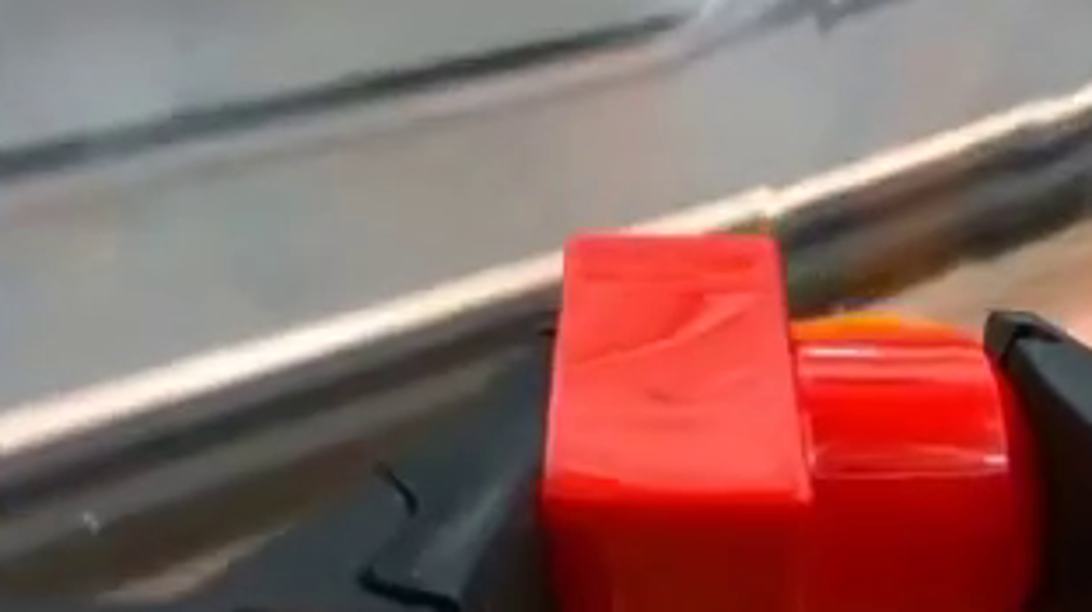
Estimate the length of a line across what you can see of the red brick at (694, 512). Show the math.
Real size ≈ 1.8 cm
Opposite edges: (547, 512), (806, 512)
Size in the image = 806 - 547 = 259 px
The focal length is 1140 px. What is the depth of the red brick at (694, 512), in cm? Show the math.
Depth = focal length * real size / size in the image = 1140 * 1.8 / 259 = 7.9 cm
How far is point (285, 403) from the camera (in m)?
0.20
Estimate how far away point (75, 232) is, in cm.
134.8
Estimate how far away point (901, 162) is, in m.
0.27
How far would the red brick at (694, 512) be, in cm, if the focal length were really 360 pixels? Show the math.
Depth = focal length * real size / size in the image = 360 * 1.8 / 259 = 2.5 cm
